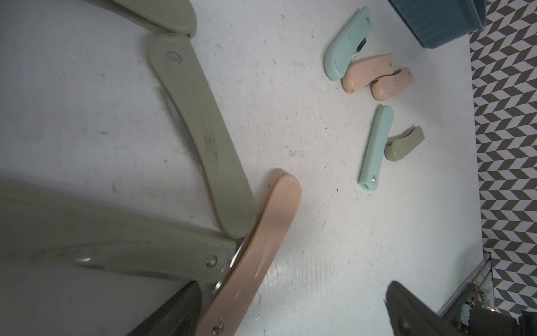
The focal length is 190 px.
1. Gripper needs to go left or right to reach the blue storage box at [439, 21]?
Right.
2. If the hand keeps moving straight where it points, how far until the fingertips are level with the blue storage box at [439, 21]? [cm] A rough figure will do.
26 centimetres.
